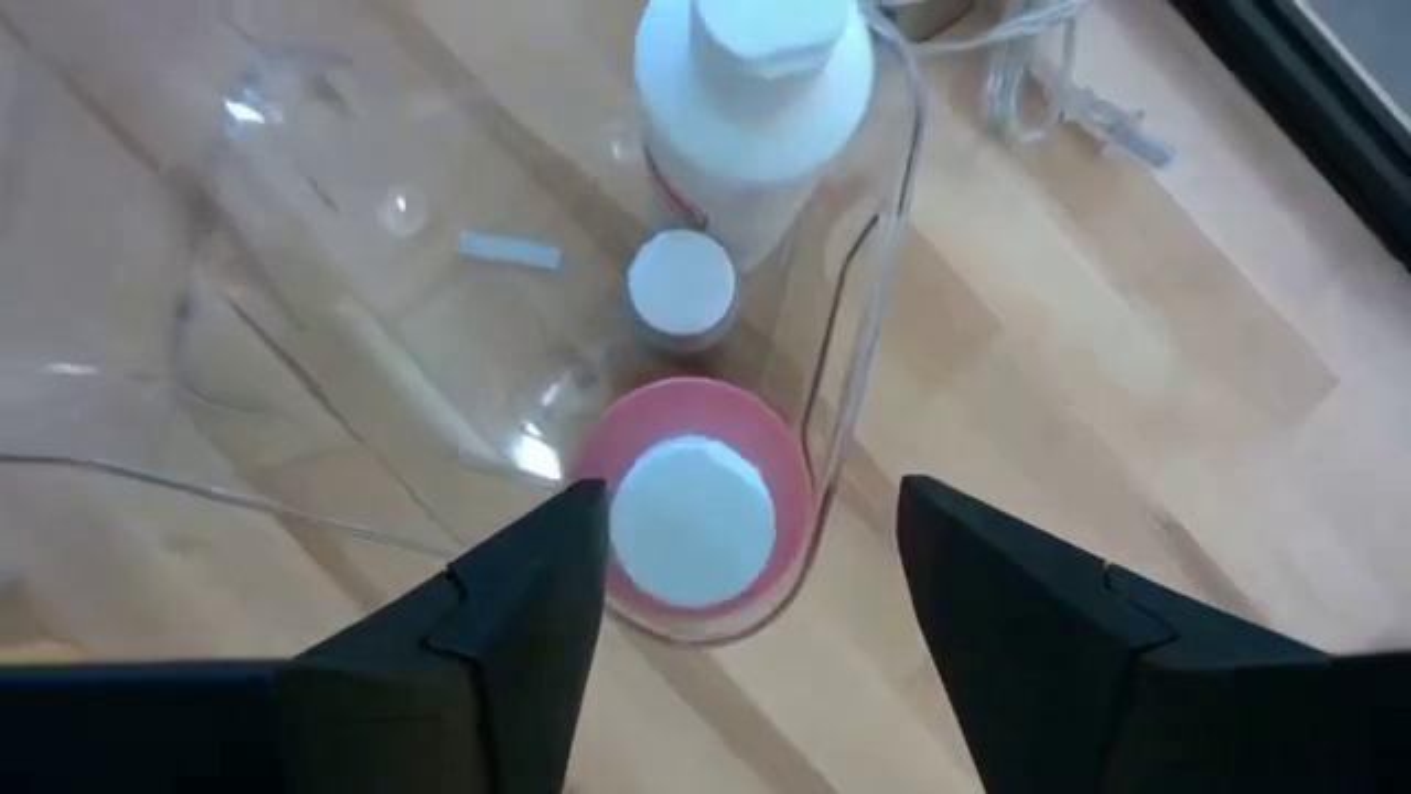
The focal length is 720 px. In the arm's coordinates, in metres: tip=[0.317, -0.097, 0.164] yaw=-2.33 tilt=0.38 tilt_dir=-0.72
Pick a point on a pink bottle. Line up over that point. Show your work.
Pink bottle: at (688, 512)
Where the gripper would land: (767, 508)
Offset right in the picture ≈ -0.013 m
Offset up in the picture ≈ -0.001 m
Picture right, in the arm's axes = (cos(yaw), sin(yaw)) = (cos(-2.33), sin(-2.33)) = (-0.688, -0.725)
Picture up, in the arm's axes = (-sin(yaw), cos(yaw)) = (0.725, -0.688)
Move = offset right × picture right + offset up × picture up = -0.013 × (-0.688, -0.725) + (-0.001) × (0.725, -0.688) = (0.008, 0.010) m
Goal = tip + move = (0.317, -0.097) + (0.008, 0.010) = (0.325, -0.087) m
Distance to move = √(0.008² + 0.010²) = 0.013 m
Lined up before the move (within 0.02 m)? 0.013 < 0.02, so yes
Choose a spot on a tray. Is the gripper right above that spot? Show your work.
Tray: at (263, 263)
Where the gripper would land: (767, 508)
Offset right in the picture ≈ -0.184 m
Offset up in the picture ≈ 0.072 m
Picture right, in the arm's axes = (cos(yaw), sin(yaw)) = (cos(-2.33), sin(-2.33)) = (-0.688, -0.725)
Picture up, in the arm's axes = (-sin(yaw), cos(yaw)) = (0.725, -0.688)
Move = offset right × picture right + offset up × picture up = -0.184 × (-0.688, -0.725) + 0.072 × (0.725, -0.688) = (0.179, 0.084) m
Goal = tip + move = (0.317, -0.097) + (0.179, 0.084) = (0.496, -0.013) m
Distance to move = √(0.179² + 0.084²) = 0.198 m
Lined up (within 0.02 m)? 0.198 ≥ 0.02, so no
